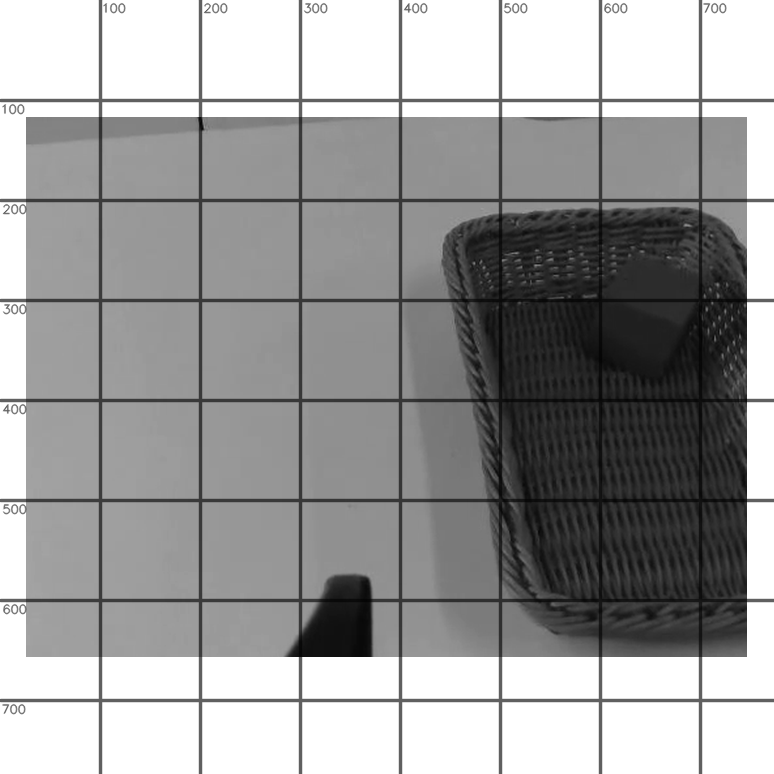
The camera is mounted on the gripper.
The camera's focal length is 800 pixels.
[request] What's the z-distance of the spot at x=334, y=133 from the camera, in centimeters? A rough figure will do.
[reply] 73 centimeters
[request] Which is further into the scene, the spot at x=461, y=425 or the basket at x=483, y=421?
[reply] the spot at x=461, y=425
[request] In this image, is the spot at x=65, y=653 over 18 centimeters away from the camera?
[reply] yes
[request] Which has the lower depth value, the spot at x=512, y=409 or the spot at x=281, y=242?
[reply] the spot at x=512, y=409
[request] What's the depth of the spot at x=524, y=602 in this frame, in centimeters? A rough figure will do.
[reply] 35 centimeters
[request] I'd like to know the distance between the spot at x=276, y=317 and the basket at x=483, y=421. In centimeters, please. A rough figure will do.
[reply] 21 centimeters
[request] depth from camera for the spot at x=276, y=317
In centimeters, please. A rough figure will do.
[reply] 57 centimeters
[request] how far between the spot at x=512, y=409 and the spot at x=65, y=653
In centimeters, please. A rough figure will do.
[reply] 28 centimeters
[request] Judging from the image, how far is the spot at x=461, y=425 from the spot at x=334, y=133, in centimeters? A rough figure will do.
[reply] 35 centimeters
